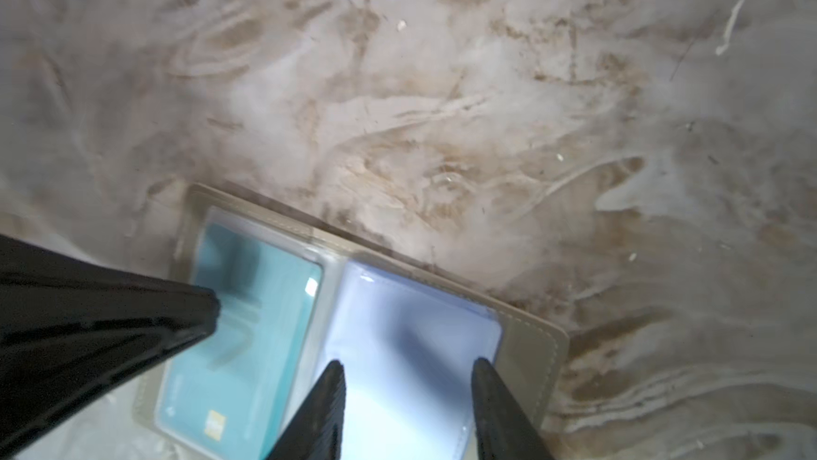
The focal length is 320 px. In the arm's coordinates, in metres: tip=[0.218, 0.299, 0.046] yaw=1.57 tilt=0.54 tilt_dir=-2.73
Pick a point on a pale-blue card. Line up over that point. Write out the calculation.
Pale-blue card: at (414, 317)
Spot straight below the gripper: (421, 342)
Gap right in the image ≈ -0.003 m
Gap up in the image ≈ 0.008 m
Image right, in the arm's axes = (cos(yaw), sin(yaw)) = (cos(1.57), sin(1.57)) = (0.001, 1.000)
Image up, in the arm's axes = (-sin(yaw), cos(yaw)) = (-1.000, 0.001)
Move = gap right × image right + gap up × image up = -0.003 × (0.001, 1.000) + 0.008 × (-1.000, 0.001) = (-0.008, -0.003) m
Goal = tip + move = (0.218, 0.299) + (-0.008, -0.003) = (0.210, 0.296) m
Distance to move = √((-0.008)² + (-0.003)²) = 0.009 m
Lined up already (within 0.02 m)? 0.009 < 0.02, so yes
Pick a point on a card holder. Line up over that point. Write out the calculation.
Card holder: at (531, 357)
Spot straight below the gripper: (421, 342)
Gap right in the image ≈ 0.039 m
Gap up in the image ≈ -0.004 m
Image right, in the arm's axes = (cos(yaw), sin(yaw)) = (cos(1.57), sin(1.57)) = (0.001, 1.000)
Image up, in the arm's axes = (-sin(yaw), cos(yaw)) = (-1.000, 0.001)
Move = gap right × image right + gap up × image up = 0.039 × (0.001, 1.000) + (-0.004) × (-1.000, 0.001) = (0.004, 0.039) m
Goal = tip + move = (0.218, 0.299) + (0.004, 0.039) = (0.222, 0.338) m
Distance to move = √(0.004² + 0.039²) = 0.039 m
Lined up already (within 0.02 m)? 0.039 ≥ 0.02, so no
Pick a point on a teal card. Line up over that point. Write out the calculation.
Teal card: at (258, 317)
Spot straight below the gripper: (421, 342)
Gap right in the image ≈ -0.069 m
Gap up in the image ≈ 0.004 m
Image right, in the arm's axes = (cos(yaw), sin(yaw)) = (cos(1.57), sin(1.57)) = (0.001, 1.000)
Image up, in the arm's axes = (-sin(yaw), cos(yaw)) = (-1.000, 0.001)
Move = gap right × image right + gap up × image up = -0.069 × (0.001, 1.000) + 0.004 × (-1.000, 0.001) = (-0.004, -0.069) m
Goal = tip + move = (0.218, 0.299) + (-0.004, -0.069) = (0.214, 0.230) m
Distance to move = √((-0.004)² + (-0.069)²) = 0.069 m
Lined up already (within 0.02 m)? 0.069 ≥ 0.02, so no
